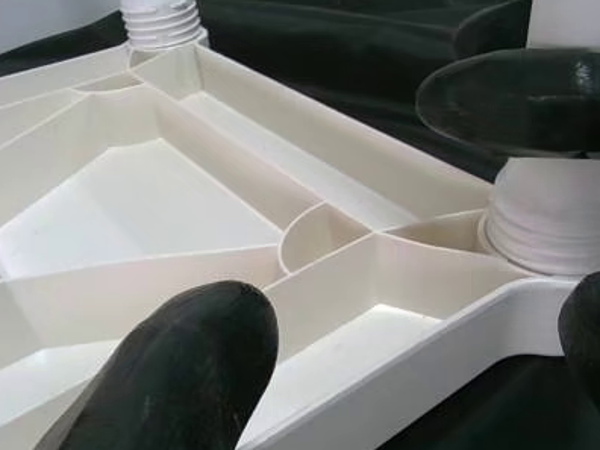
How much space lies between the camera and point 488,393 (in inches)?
5.64

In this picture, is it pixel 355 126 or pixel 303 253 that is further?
pixel 355 126

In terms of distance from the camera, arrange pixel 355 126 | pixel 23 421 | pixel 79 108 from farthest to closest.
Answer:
pixel 79 108
pixel 355 126
pixel 23 421

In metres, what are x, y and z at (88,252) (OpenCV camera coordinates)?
(-0.071, 0.010, 0.218)

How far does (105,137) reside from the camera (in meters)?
0.28

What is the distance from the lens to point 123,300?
0.538 ft

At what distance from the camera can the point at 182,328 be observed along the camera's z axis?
3.05 inches

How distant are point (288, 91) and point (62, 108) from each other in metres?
0.10

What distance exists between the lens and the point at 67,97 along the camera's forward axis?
29.2cm

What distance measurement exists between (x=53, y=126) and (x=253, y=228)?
0.343 ft

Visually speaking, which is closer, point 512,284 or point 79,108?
point 512,284

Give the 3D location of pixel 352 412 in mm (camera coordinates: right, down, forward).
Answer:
(10, 38, 121)

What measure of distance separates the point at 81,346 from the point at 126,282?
0.03 meters

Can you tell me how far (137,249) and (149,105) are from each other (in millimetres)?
93

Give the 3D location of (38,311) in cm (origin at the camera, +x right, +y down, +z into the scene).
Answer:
(-6.6, 2.3, 16.4)

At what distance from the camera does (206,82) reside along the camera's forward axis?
1.060 ft

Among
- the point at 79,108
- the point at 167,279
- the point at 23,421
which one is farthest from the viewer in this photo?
the point at 79,108

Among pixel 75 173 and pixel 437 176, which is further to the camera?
pixel 75 173

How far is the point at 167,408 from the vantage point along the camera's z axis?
0.211ft

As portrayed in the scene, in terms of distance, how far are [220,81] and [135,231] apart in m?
0.11

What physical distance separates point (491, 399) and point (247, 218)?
11.2 centimetres

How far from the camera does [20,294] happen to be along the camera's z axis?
16.1 centimetres

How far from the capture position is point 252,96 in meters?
0.29
